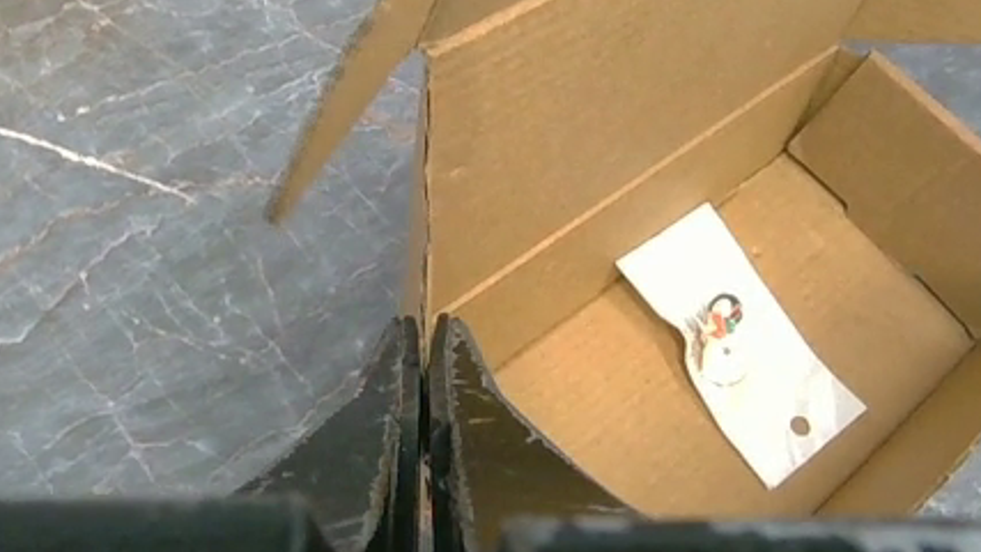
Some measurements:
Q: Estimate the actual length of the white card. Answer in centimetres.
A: 7.7cm
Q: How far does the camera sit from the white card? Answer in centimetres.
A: 26.4cm
